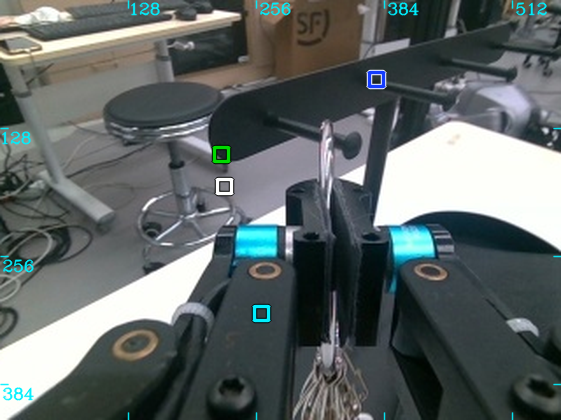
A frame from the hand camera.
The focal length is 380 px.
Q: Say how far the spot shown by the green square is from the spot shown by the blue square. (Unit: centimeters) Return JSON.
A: {"result_cm": 8.8}
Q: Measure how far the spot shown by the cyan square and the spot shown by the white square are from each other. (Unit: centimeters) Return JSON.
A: {"result_cm": 156.2}
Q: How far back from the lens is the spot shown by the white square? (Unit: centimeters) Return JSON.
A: {"result_cm": 160.3}
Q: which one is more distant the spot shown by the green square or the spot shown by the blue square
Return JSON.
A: {"result": "spot shown by the blue square"}
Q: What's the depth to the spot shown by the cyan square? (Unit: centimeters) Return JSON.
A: {"result_cm": 6.2}
